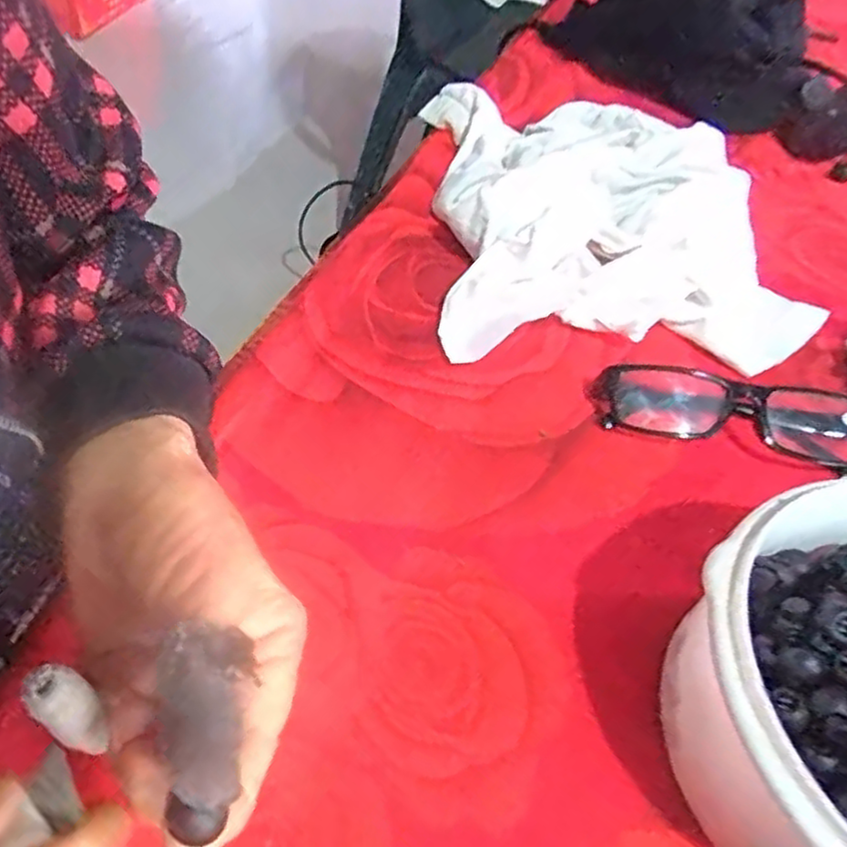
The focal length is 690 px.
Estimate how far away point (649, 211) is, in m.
0.412
